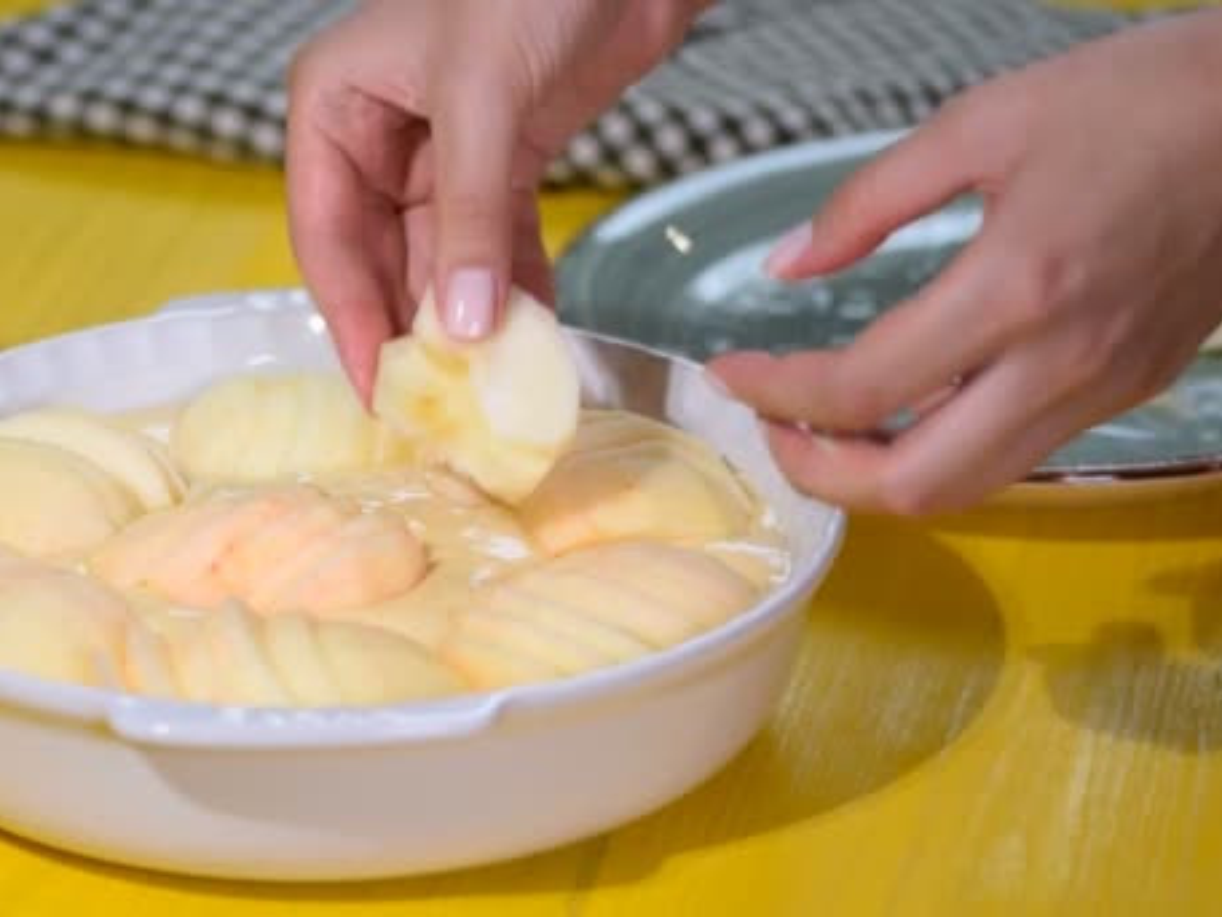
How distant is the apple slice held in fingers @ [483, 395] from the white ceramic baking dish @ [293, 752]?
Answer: 14.9 cm
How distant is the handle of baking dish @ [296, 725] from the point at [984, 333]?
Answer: 18.1 cm
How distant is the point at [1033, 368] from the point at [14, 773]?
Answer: 25.6 cm
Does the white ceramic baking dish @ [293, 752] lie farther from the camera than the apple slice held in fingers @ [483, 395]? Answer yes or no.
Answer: no
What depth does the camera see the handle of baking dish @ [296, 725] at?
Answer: 73.7 cm
